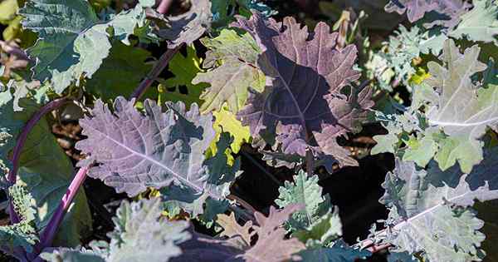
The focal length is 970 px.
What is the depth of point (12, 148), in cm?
122.3
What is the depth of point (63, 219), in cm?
122.3
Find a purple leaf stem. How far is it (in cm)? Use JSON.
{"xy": [22, 140], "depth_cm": 122.2}
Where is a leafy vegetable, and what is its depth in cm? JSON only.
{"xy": [154, 150], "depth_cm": 111.7}
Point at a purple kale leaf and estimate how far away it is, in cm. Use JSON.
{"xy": [304, 89], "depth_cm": 116.9}
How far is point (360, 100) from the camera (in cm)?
116.0
